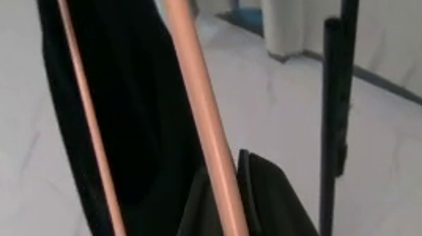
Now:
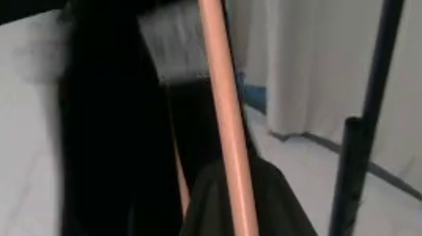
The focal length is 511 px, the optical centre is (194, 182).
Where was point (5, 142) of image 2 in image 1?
[9, 94]
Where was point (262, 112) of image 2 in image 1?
[260, 35]
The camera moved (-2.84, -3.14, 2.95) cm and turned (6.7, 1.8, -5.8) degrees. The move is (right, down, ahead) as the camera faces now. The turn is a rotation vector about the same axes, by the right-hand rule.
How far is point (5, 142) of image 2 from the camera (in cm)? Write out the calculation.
Same point in image 1: (9, 94)
Lens distortion: small
With the camera's turn undone = (9, 94) rotated by (-6.7, -1.8, 5.8) degrees = (0, 135)
Disparity in y = 135 − 142 = -7 px, too small to triangulate
Depth ≈ 186.0 cm
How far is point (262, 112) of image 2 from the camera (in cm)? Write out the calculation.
Same point in image 1: (260, 35)
Lens distortion: small
With the camera's turn undone = (260, 35) rotated by (-6.7, -1.8, 5.8) degrees = (253, 105)
Disparity in x = 253 − 262 = -9 px, too small to triangulate
Depth ≈ 188.8 cm
